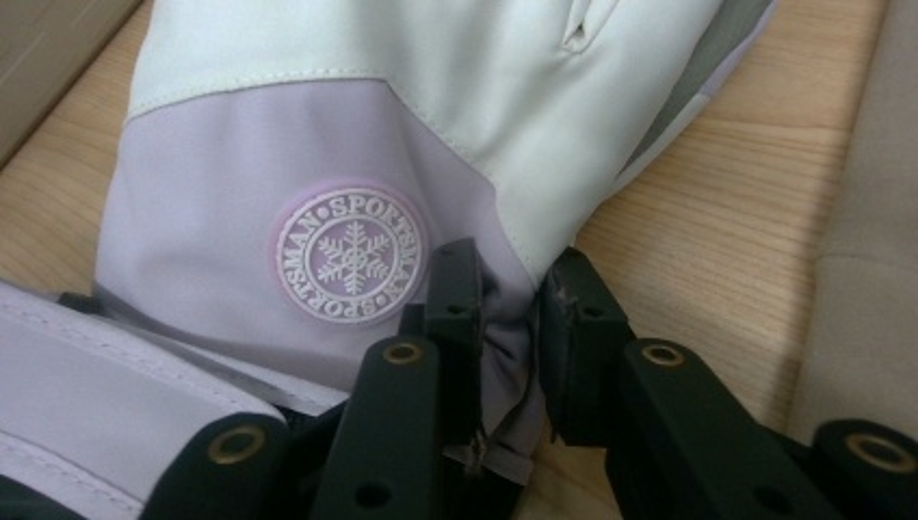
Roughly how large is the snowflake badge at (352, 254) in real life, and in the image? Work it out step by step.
Physical size ≈ 2.7 cm
Endpoints: (276, 254), (421, 254)
Size in pixels = 421 − 276 = 145 px
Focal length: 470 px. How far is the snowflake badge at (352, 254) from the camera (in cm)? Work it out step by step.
Distance from the camera = focal length × physical size ÷ size in pixels = 470 × 2.7 ÷ 145 = 8.8 cm
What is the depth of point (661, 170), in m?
0.128
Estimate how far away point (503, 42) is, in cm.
8.5
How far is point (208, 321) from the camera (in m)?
0.090
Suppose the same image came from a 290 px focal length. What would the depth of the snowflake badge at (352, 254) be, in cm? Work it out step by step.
Distance from the camera = focal length × physical size ÷ size in pixels = 290 × 2.7 ÷ 145 = 5.4 cm
